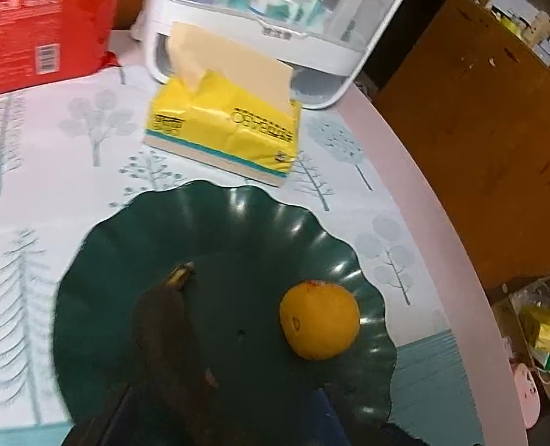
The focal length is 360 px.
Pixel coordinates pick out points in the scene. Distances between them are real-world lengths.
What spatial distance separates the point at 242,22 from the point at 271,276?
0.820 feet

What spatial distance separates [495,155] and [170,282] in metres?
1.746

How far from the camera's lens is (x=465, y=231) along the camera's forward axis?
165.1 centimetres

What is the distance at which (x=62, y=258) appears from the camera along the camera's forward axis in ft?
0.730

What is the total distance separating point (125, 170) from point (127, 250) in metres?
0.095

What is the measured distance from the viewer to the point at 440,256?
0.404 meters

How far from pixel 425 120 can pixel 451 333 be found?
1.783 m

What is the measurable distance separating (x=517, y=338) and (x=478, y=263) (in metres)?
0.475

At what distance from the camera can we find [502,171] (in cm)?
145.8

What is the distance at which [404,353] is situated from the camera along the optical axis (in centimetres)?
29.6

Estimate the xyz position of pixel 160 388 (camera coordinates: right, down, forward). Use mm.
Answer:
(-62, 89, 173)

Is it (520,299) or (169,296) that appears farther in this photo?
(520,299)

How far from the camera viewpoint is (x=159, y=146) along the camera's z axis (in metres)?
0.315

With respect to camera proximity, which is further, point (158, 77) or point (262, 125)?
point (158, 77)

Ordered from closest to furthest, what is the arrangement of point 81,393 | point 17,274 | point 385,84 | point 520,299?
point 81,393
point 17,274
point 520,299
point 385,84

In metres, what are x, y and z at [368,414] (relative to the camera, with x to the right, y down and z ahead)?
(0.072, 0.131, 0.223)

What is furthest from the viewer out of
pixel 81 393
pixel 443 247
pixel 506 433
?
pixel 443 247

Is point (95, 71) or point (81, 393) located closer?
point (81, 393)

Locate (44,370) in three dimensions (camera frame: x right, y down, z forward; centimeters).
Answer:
(-14.2, 8.6, 17.4)

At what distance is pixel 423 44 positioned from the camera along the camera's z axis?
1.771 m

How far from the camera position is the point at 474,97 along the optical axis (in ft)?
5.096

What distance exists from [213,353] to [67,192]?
0.175m

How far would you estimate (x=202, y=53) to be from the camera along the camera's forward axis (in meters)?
0.297
